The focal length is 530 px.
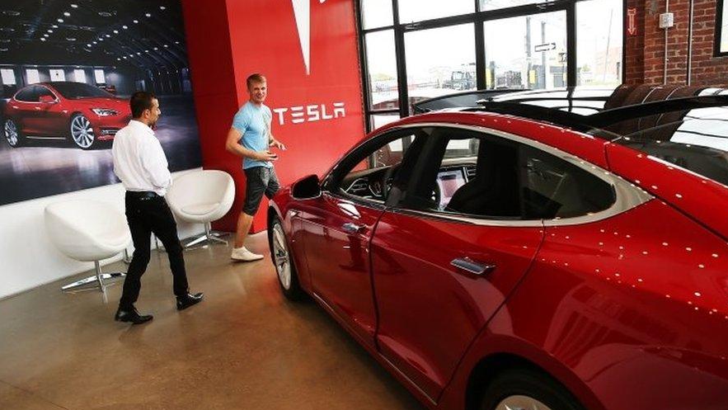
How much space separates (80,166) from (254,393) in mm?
3318

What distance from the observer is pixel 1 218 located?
438 centimetres

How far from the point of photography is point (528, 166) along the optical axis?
63.7 inches

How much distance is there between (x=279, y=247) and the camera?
147 inches

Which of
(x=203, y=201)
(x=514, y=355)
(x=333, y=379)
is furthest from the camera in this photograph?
(x=203, y=201)

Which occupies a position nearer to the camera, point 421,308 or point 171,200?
point 421,308

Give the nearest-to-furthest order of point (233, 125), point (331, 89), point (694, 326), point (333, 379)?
point (694, 326) → point (333, 379) → point (233, 125) → point (331, 89)

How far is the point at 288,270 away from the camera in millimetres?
3621

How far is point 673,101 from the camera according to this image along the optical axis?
5.44 feet

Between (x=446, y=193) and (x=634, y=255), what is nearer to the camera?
(x=634, y=255)

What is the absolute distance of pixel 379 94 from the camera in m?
7.84

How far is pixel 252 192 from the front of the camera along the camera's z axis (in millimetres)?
4726

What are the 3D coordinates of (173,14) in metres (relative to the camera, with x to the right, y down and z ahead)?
(-1.98, -1.98, 5.53)

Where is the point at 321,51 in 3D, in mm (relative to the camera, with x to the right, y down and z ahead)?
(-532, -1901, 6592)

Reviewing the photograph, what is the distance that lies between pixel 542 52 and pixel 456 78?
4.18ft

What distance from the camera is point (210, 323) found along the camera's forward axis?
3557mm

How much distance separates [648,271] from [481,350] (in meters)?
0.57

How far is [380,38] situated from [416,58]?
63cm

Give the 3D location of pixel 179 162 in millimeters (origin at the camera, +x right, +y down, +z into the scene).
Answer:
(-1961, -447, 5655)

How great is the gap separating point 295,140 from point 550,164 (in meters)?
4.83

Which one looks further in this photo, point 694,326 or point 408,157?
point 408,157

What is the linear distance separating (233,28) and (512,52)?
3.42m

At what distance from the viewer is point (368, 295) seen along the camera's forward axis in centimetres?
232
